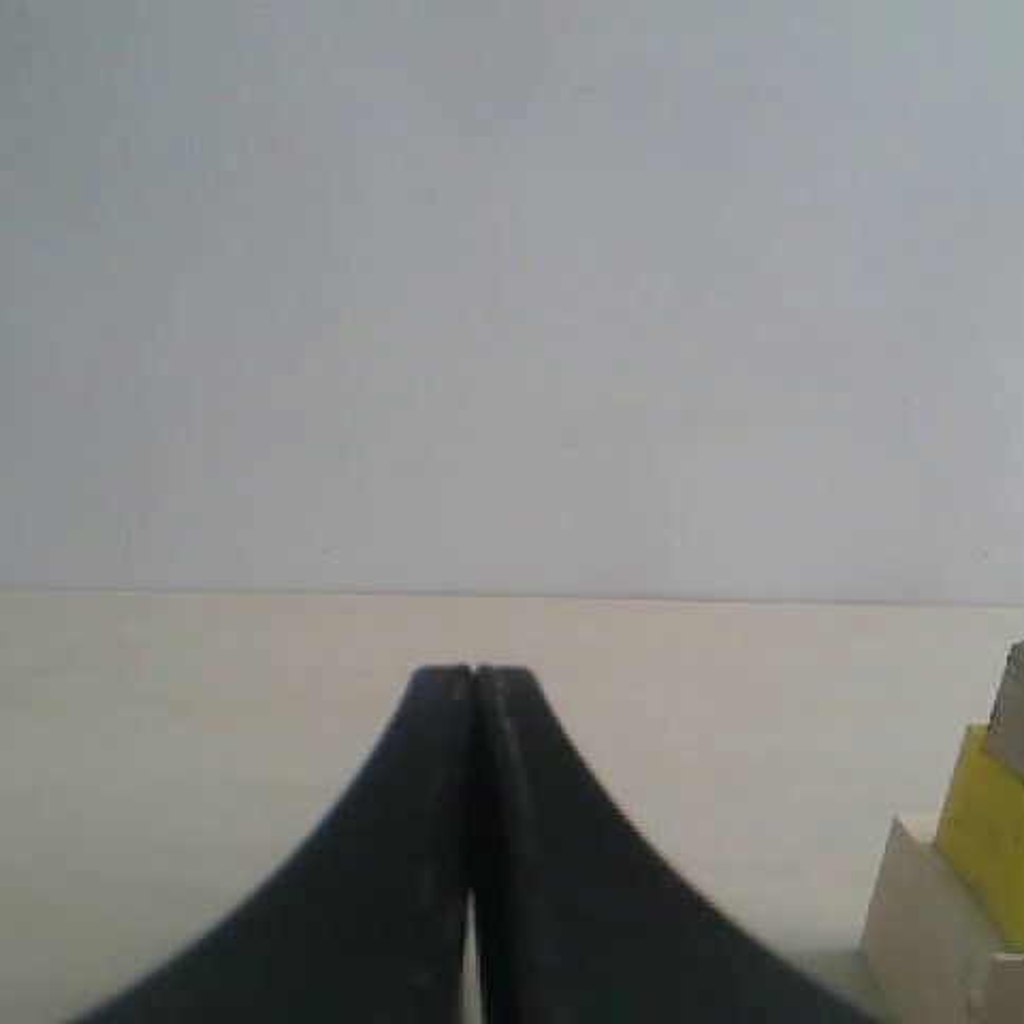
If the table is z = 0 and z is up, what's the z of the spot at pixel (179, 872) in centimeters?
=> It's 0.0 centimeters up.
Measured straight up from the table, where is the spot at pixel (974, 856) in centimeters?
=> It's 9.5 centimeters up.
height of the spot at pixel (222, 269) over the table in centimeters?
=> It's 23.4 centimeters up.
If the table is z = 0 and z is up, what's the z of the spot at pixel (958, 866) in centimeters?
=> It's 8.3 centimeters up.
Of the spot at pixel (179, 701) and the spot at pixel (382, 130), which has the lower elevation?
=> The spot at pixel (179, 701) is lower.
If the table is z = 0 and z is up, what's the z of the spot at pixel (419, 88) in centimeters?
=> It's 35.0 centimeters up.
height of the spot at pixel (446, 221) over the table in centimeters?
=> It's 27.2 centimeters up.
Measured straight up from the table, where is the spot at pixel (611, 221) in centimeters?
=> It's 27.7 centimeters up.
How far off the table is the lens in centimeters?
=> It's 38.6 centimeters up.
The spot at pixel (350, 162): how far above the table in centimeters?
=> Its height is 30.5 centimeters.
